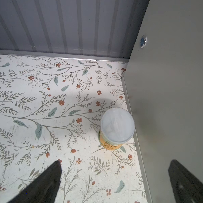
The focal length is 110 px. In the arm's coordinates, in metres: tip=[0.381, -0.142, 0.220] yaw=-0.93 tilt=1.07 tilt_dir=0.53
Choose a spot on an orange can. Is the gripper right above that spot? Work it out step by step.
Orange can: at (116, 126)
Spot straight below the gripper: (97, 178)
Offset right in the picture ≈ 0.029 m
Offset up in the picture ≈ 0.084 m
Picture right, in the arm's axes = (cos(yaw), sin(yaw)) = (cos(-0.93), sin(-0.93)) = (0.598, -0.802)
Picture up, in the arm's axes = (-sin(yaw), cos(yaw)) = (0.802, 0.598)
Move = offset right × picture right + offset up × picture up = 0.029 × (0.598, -0.802) + 0.084 × (0.802, 0.598) = (0.085, 0.027) m
Goal = tip + move = (0.381, -0.142) + (0.085, 0.027) = (0.466, -0.115) m
Length of the move = √(0.085² + 0.027²) = 0.089 m
Lined up (within 0.02 m)? 0.089 ≥ 0.02, so no
